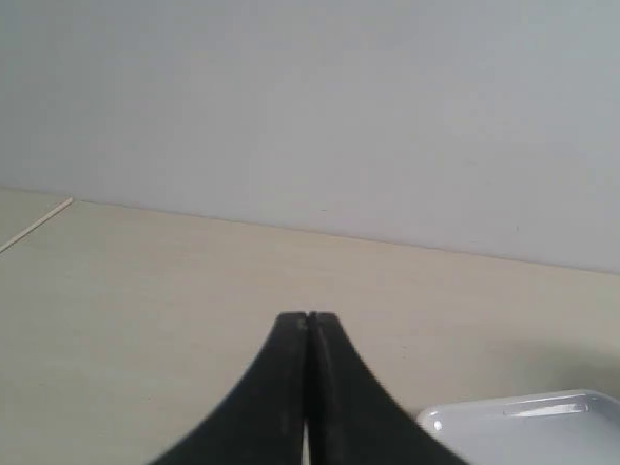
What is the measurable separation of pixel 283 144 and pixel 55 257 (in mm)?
284

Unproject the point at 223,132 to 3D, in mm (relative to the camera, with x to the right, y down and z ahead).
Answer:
(-106, -122, 628)

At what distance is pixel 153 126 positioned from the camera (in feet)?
2.075

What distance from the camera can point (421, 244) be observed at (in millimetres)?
681

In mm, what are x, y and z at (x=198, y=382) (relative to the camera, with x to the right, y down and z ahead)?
(-88, 119, 419)

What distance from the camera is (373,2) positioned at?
1.764ft

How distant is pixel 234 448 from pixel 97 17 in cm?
61.5

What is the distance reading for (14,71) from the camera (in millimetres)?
615

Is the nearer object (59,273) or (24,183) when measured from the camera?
(59,273)

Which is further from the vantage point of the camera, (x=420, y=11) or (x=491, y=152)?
(x=491, y=152)

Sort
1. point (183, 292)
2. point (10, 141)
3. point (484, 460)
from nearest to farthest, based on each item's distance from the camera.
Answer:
1. point (484, 460)
2. point (183, 292)
3. point (10, 141)

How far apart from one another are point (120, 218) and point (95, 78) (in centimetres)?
17.4

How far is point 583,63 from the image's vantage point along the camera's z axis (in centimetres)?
55.0

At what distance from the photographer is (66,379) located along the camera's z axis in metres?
0.406

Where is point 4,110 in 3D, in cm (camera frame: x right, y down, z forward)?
(-37.8, -15.2, 64.1)

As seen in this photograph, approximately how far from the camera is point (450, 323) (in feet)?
1.756

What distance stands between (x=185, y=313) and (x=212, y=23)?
0.314m

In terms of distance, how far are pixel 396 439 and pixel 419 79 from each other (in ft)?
1.811

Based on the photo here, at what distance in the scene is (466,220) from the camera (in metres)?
0.657

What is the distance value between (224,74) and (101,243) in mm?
241

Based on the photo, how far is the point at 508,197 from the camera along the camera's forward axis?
25.05 inches

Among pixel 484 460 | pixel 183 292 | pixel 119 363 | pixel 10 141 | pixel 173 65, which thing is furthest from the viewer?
pixel 10 141

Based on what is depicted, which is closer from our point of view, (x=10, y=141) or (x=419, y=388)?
(x=419, y=388)
